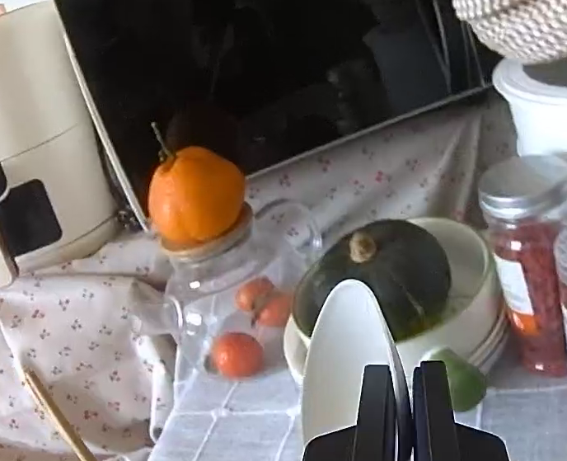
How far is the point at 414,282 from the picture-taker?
15.63 inches

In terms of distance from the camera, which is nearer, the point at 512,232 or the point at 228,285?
the point at 512,232

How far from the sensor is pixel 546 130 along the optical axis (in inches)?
14.55

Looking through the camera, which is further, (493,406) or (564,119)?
(493,406)

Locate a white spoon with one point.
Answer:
(351, 362)

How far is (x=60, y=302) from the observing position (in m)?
0.636

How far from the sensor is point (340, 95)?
59.8cm

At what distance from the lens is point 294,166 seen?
646 mm

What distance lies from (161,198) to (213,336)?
139 millimetres

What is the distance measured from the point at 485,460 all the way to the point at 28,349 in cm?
64.0

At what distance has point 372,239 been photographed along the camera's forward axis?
1.390 feet

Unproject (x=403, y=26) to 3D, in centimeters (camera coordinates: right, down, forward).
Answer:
(11.6, -20.6, 57.5)

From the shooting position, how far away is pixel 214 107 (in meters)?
0.581

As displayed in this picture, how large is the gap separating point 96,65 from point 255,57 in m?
0.155

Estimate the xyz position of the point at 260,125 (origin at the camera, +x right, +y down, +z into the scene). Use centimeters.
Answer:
(-2.5, -10.3, 59.7)

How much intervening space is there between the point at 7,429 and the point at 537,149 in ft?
2.131

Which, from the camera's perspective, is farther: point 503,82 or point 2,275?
point 2,275

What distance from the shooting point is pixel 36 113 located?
2.054ft
